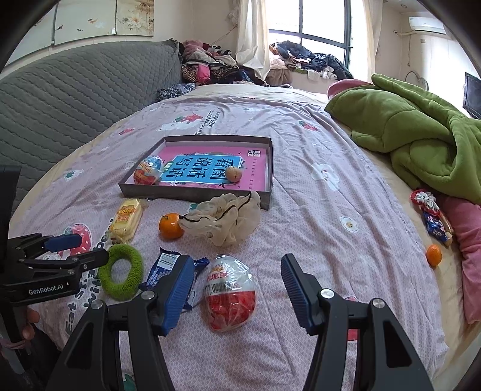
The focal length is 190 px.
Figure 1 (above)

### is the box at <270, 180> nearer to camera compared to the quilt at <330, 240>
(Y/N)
N

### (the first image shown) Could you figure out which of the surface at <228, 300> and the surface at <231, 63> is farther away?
The surface at <231, 63>

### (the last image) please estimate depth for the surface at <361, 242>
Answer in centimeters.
23.4 cm

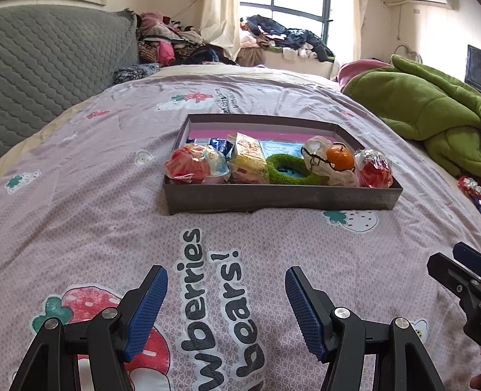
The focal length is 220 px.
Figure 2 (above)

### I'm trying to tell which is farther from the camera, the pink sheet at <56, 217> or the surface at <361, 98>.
The surface at <361, 98>

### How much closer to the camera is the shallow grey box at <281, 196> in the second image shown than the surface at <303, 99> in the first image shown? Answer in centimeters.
80.3 cm

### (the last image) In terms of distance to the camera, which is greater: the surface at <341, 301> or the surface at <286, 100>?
The surface at <286, 100>

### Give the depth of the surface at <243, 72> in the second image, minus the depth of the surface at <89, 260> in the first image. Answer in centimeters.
103.8 cm

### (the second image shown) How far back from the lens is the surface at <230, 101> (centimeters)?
52.5 cm

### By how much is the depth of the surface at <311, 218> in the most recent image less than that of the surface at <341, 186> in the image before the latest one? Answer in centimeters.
12.5 cm

